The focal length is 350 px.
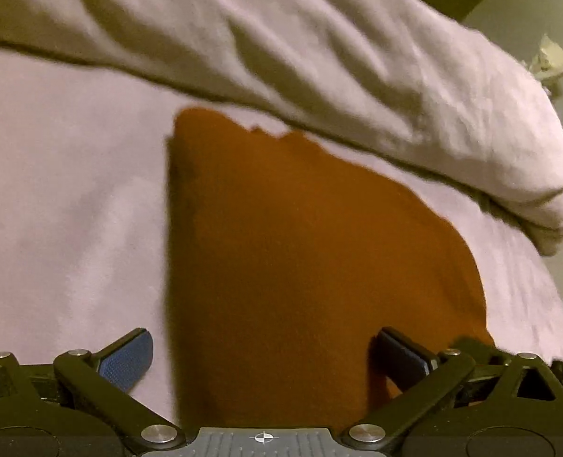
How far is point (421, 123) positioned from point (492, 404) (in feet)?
1.086

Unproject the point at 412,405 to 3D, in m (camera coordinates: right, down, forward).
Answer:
(0.031, 0.040, 0.069)

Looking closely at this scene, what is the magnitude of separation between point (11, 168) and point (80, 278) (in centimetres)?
8.5

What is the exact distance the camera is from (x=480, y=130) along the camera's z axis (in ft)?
1.175

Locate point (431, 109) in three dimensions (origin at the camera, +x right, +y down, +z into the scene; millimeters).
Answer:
(158, -125, 331)

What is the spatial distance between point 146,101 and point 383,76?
218 mm

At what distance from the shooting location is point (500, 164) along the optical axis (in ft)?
1.293

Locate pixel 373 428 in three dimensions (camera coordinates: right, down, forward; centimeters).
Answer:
(1.9, 4.0, 6.1)

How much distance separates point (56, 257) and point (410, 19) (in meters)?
0.373

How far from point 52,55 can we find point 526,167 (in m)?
0.570

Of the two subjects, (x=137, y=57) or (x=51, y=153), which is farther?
(x=137, y=57)

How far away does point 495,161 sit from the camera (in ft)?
1.277

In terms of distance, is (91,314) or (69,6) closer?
(91,314)

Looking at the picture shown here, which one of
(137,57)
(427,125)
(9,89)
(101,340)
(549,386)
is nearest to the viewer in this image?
(549,386)

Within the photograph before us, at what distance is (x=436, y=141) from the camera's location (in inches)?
13.86

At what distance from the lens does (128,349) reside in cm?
10.7

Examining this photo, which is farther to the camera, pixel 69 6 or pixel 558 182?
pixel 558 182

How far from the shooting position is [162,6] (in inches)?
8.67

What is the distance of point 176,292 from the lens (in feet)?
0.571

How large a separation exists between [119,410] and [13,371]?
0.035 m

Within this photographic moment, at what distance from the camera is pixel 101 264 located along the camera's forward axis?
16.0 centimetres

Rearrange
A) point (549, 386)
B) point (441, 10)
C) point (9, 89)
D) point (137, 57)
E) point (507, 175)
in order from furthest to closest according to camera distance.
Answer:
point (441, 10)
point (507, 175)
point (137, 57)
point (9, 89)
point (549, 386)

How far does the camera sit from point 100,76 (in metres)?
0.230
